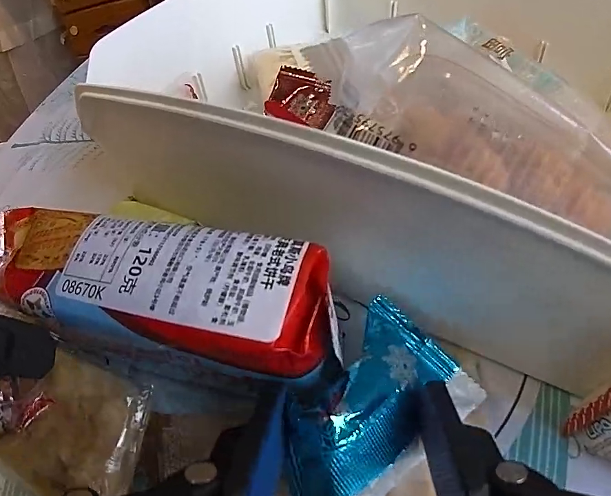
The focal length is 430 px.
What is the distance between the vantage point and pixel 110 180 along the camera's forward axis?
0.808 feet

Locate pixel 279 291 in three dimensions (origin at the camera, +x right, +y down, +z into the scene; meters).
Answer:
(-0.007, 0.011, 0.110)

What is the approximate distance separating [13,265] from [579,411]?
21.5 centimetres

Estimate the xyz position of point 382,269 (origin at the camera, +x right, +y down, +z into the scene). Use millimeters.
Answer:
(25, 7, 137)

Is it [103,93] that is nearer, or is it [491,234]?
[491,234]

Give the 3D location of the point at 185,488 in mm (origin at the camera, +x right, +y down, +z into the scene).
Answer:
(-25, 47, 72)

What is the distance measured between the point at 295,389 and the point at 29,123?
1.206ft

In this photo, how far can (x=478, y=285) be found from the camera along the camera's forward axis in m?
0.114

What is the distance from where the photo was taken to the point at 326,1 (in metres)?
0.309

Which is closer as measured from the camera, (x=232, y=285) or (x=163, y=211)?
(x=232, y=285)

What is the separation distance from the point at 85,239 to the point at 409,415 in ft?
0.390

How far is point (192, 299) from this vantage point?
111 millimetres

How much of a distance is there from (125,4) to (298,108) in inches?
41.74

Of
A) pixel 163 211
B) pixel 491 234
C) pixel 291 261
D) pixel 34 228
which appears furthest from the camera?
pixel 163 211

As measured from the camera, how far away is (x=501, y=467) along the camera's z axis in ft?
0.230

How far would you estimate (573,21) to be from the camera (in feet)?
0.717

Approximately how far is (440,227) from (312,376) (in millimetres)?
53

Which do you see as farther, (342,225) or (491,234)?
(342,225)

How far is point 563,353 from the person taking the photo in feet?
0.377

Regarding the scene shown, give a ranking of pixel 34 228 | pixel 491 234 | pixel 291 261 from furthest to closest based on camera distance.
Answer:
pixel 34 228 > pixel 291 261 > pixel 491 234

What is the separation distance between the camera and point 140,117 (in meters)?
0.140

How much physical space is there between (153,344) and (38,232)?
0.071 metres

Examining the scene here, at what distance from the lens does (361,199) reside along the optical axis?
0.113m
